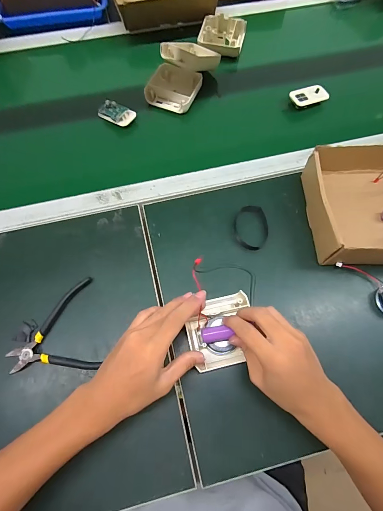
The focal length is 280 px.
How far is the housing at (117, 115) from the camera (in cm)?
53.2
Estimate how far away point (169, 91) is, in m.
0.542
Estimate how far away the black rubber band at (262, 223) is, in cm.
44.5
